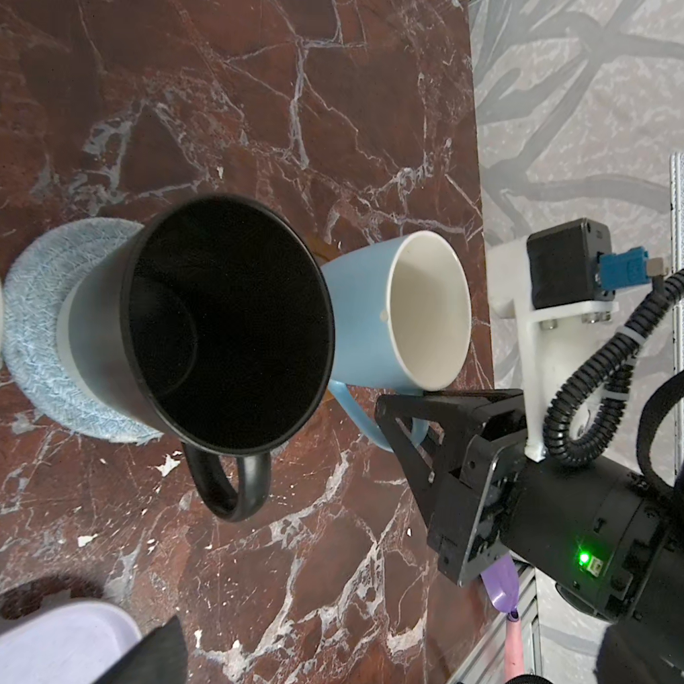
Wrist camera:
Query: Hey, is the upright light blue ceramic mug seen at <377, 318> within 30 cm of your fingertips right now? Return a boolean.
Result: True
